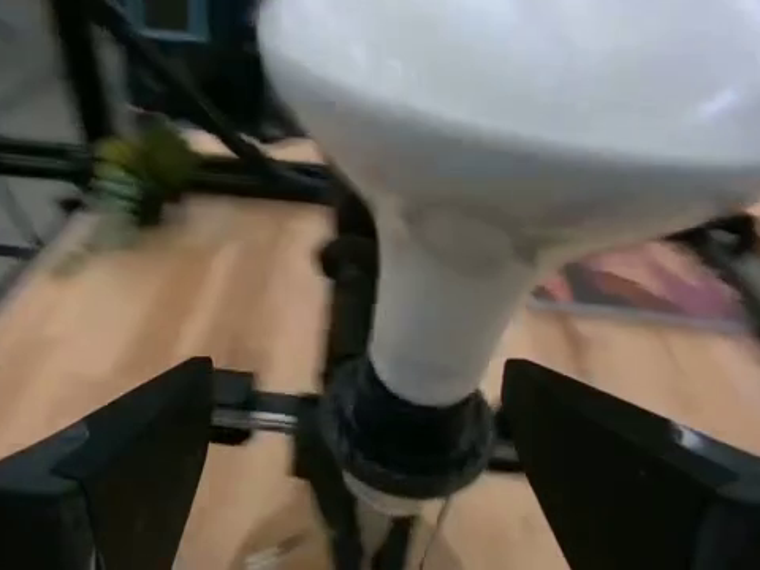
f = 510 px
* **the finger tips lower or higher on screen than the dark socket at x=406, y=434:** Higher.
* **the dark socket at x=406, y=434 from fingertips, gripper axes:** 1.8 centimeters right, 4.3 centimeters down and 3.6 centimeters forward.
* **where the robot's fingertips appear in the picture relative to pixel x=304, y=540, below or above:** Above.
